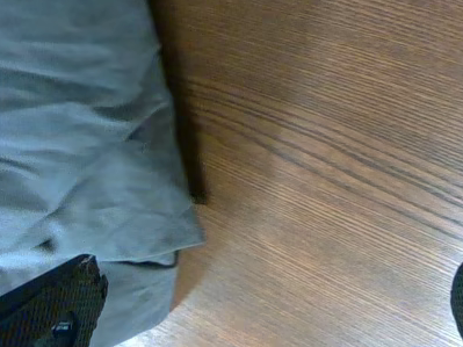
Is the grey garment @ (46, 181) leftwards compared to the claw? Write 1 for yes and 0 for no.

1

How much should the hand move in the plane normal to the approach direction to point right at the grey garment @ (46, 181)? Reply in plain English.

The alignment correction needed for the grey garment @ (46, 181) in the gripper frame is 0.136 m to the left and 0.043 m down.

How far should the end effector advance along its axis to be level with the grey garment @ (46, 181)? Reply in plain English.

Depth-wise, along the approach, the grey garment @ (46, 181) lies in front of the fingers by 0.116 m.

